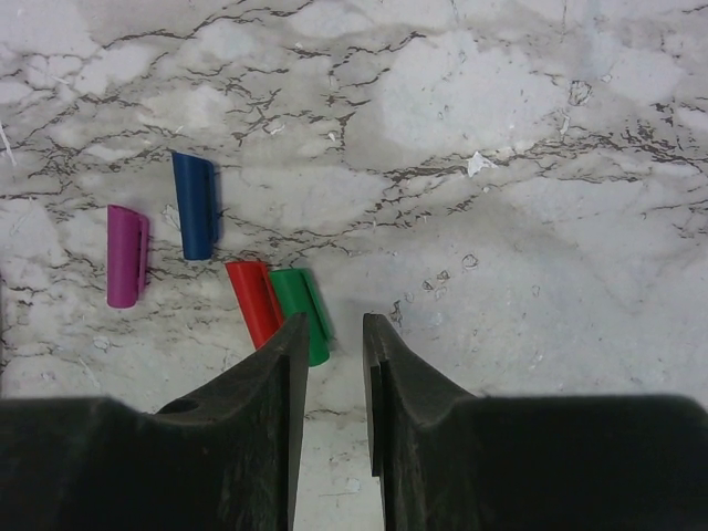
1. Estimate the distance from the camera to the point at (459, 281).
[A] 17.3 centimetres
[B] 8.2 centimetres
A
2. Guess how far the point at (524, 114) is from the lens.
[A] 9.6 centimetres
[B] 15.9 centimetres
B
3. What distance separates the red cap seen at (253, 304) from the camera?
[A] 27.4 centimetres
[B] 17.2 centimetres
B
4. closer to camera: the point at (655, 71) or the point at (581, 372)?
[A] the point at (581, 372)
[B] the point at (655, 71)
B
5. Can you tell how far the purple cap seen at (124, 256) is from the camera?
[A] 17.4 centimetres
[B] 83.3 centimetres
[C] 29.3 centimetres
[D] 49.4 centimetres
A
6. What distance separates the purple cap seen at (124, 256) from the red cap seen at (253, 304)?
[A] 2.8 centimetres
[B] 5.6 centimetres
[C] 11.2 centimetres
B
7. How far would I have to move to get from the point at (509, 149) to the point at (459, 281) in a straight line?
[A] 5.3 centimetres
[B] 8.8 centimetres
A
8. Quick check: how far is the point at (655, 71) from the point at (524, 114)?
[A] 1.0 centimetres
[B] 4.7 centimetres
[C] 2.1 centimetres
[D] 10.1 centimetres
B
